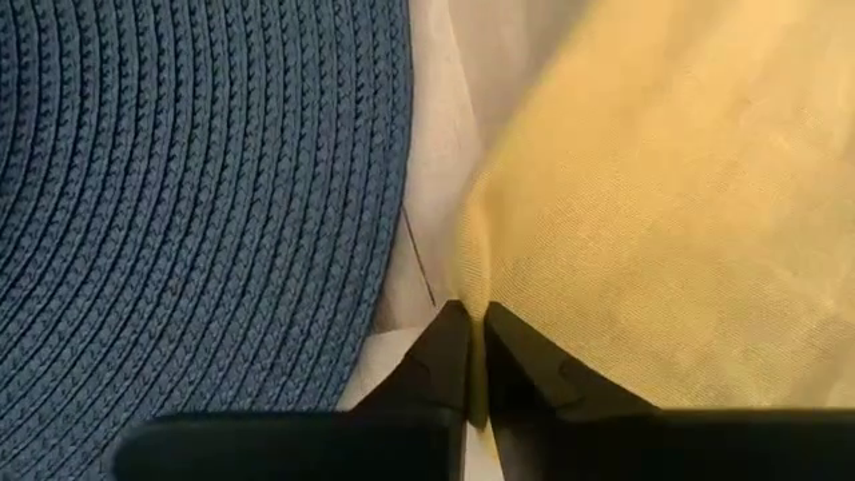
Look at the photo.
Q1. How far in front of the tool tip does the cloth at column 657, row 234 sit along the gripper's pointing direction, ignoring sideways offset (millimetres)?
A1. 14

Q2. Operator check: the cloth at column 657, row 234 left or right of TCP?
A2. right

